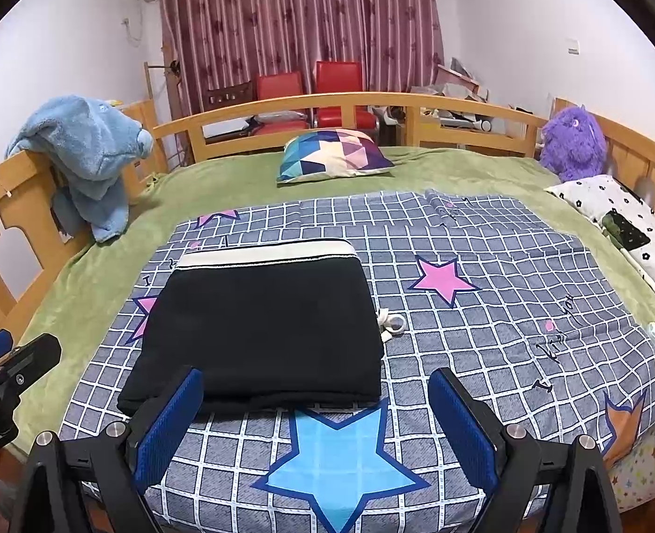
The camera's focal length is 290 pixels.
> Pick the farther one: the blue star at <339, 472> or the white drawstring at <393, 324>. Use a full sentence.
Depth comparison of the blue star at <339, 472> and the white drawstring at <393, 324>: the farther is the white drawstring.
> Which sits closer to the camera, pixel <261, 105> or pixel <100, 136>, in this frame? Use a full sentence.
From the camera's viewpoint, the closer of pixel <261, 105> and pixel <100, 136> is pixel <100, 136>.
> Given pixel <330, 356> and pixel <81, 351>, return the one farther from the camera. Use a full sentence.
Depth comparison of pixel <330, 356> and pixel <81, 351>: the farther is pixel <81, 351>.
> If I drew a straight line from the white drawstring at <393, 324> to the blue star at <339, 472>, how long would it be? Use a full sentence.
The 3D distance between the white drawstring at <393, 324> and the blue star at <339, 472> comes to 20.8 centimetres.
